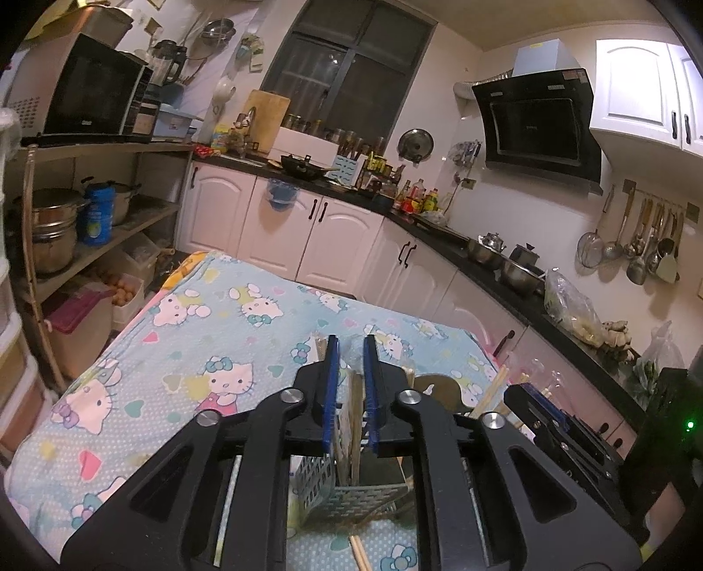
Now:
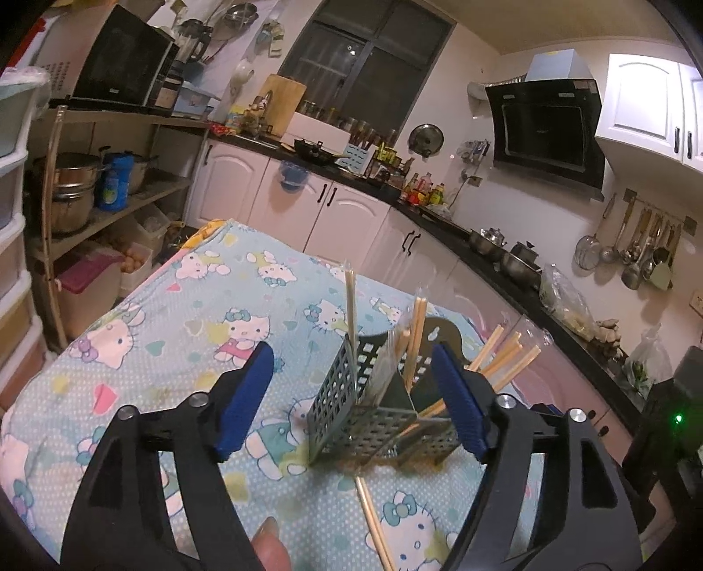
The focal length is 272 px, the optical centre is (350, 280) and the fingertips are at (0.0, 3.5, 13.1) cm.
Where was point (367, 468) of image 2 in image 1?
[362, 525]
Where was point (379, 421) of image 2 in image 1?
[366, 494]
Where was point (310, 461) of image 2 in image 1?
[301, 523]
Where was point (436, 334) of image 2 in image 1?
[430, 390]
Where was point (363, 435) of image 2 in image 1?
[352, 503]
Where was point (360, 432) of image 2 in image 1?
[348, 502]
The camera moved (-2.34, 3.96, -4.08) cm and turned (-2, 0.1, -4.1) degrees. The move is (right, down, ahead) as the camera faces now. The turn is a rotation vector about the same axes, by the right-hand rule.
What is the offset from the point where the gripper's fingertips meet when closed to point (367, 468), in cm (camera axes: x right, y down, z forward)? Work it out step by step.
In image 1: (362, 525)
Lens distortion: too large to triangulate
Depth ≈ 23.9 cm
Right of the camera ≈ 1.7 cm
Down from the camera ≈ 20.2 cm
Offset = (right, down, depth) - fingertips = (1.7, 20.2, 23.9) - (0.0, 3.5, 13.1) = (1.7, 16.7, 10.8) cm
Between the fingers? no
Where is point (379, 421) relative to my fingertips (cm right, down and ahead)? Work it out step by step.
In image 1: (366, 494)
Lens distortion: too large to triangulate
Depth ≈ 20.1 cm
Right of the camera ≈ 2.3 cm
Down from the camera ≈ 11.6 cm
Offset = (right, down, depth) - fingertips = (2.3, 11.6, 20.1) - (0.0, 3.5, 13.1) = (2.3, 8.1, 7.0) cm
Between the fingers? no
